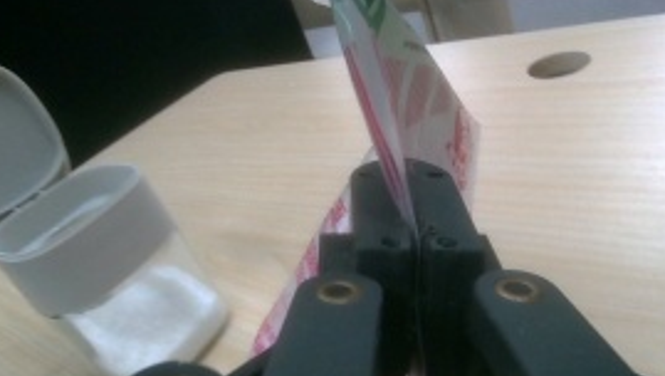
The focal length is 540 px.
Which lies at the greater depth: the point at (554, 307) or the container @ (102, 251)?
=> The container @ (102, 251).
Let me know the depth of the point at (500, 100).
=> Approx. 418 mm.
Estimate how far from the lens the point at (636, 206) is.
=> Approx. 272 mm.
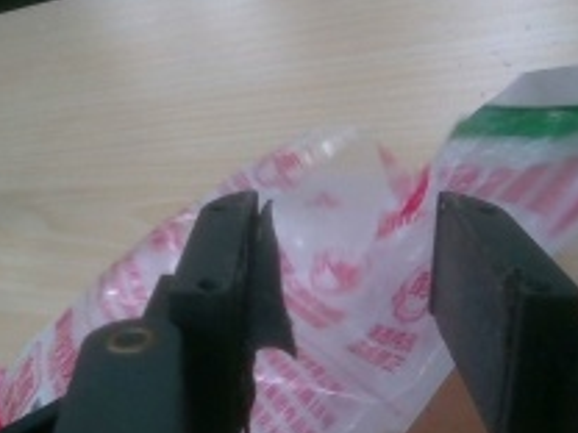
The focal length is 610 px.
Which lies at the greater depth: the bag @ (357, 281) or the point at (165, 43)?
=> The point at (165, 43).
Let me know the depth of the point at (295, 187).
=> Approx. 191 mm.
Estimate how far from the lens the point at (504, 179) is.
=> Approx. 164 mm.
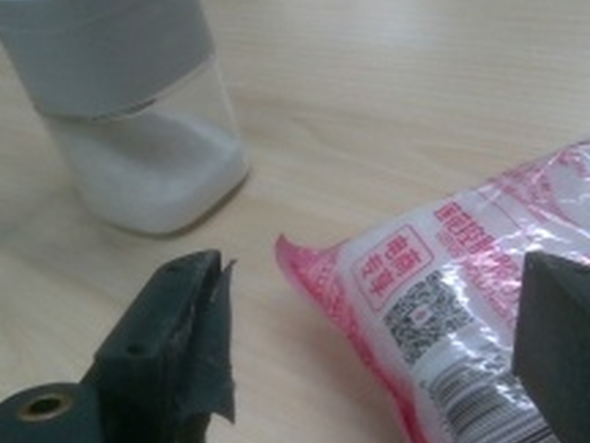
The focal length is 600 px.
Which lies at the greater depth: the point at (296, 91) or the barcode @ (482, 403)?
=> The point at (296, 91).
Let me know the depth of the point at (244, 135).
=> Approx. 347 mm.
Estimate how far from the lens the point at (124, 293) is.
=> Approx. 260 mm.
